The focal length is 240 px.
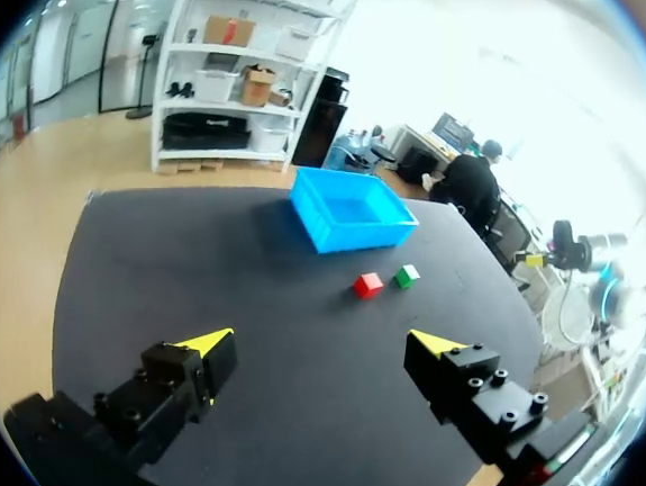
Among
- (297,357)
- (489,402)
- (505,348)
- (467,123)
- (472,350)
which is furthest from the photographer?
(467,123)

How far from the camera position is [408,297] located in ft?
1.343

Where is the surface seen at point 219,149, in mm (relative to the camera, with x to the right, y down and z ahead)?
(-796, -730, 1606)

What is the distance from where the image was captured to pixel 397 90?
2.158 meters

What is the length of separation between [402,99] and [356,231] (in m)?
2.628

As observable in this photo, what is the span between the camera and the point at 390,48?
5.841ft

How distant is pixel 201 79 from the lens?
3.569ft

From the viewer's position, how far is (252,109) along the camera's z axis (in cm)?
141.2

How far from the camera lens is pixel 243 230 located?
37.9 cm

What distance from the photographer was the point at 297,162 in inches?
84.02

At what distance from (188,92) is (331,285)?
5.527ft

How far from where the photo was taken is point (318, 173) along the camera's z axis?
0.466 meters

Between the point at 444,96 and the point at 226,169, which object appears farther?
the point at 444,96

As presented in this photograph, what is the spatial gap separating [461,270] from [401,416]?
44.1 cm

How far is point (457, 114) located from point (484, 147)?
5.361 ft

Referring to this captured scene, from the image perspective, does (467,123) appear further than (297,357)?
Yes

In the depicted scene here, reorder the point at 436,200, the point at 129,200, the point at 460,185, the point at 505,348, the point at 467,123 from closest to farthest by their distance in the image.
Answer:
the point at 129,200 < the point at 505,348 < the point at 460,185 < the point at 436,200 < the point at 467,123

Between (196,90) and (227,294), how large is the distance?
1526mm

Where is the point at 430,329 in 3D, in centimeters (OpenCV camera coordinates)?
(19.4, 15.3, 37.3)

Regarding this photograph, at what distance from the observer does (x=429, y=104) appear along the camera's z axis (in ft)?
7.880

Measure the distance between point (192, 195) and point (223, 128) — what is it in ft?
4.967

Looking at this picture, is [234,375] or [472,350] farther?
[234,375]

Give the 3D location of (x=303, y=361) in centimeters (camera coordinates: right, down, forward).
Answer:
(-2.3, 14.5, 26.4)
